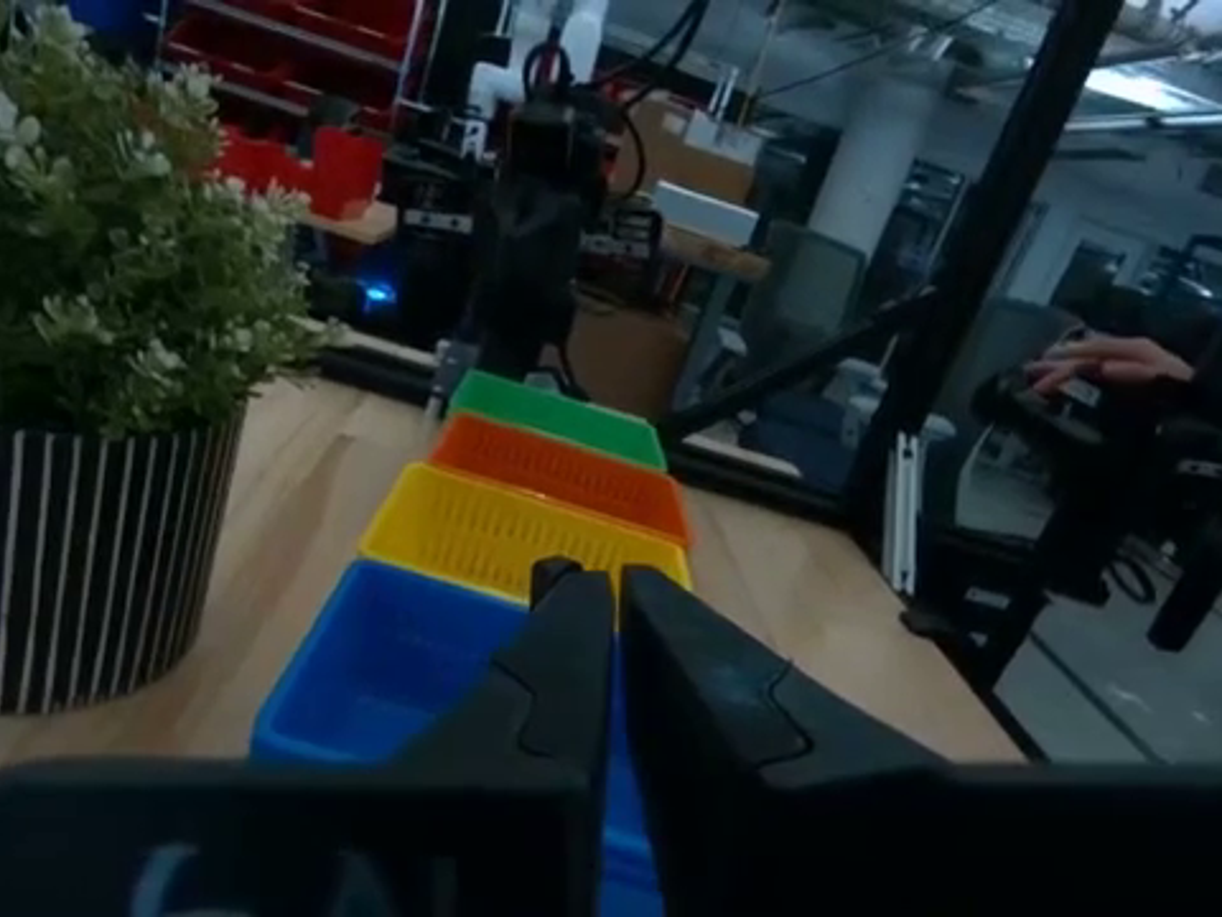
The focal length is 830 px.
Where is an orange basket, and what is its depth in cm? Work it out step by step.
Pixel: (540, 467)
Opposite edges: (444, 434), (683, 513)
Span in the image = sqrt((683 - 444)**2 + (513 - 434)**2) = 252 px
Real span ~ 15.4 cm
Distance = focal length * real span / span in the image = 830 * 15.4 / 252 = 50.7 cm
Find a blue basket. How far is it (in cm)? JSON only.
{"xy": [388, 663], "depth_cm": 30.3}
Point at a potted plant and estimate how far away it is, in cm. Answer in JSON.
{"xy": [49, 278], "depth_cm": 25.2}
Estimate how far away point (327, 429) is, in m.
0.651
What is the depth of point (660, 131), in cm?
192.6
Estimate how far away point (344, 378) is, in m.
0.768
